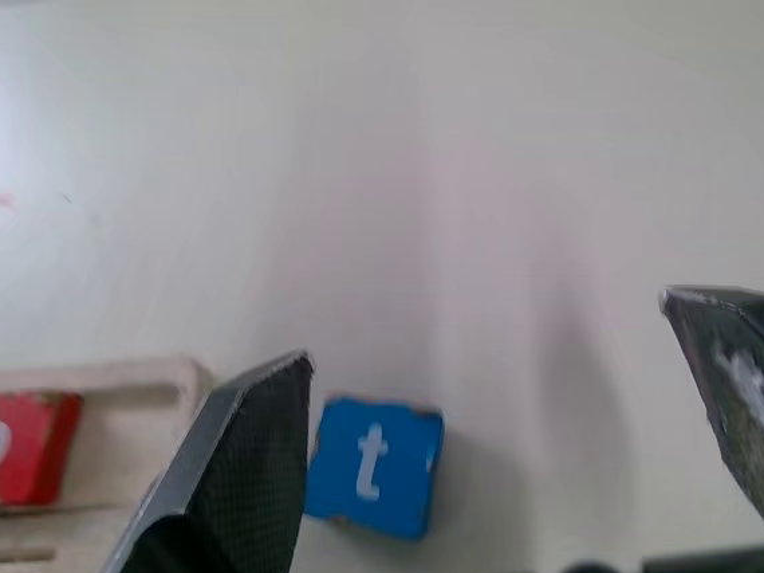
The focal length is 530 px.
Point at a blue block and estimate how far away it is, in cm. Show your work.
Position in the image: (371, 469)
Edge pixels: (363, 525), (384, 405)
Size in pixels = sqrt((384 - 363)^2 + (525 - 405)^2) = 122 px
Actual size: about 2.9 cm
Depth = focal length * actual size / size in pixels = 530 * 2.9 / 122 = 12.6 cm
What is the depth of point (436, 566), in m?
0.12
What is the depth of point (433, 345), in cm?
15.0
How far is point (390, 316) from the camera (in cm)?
15.4
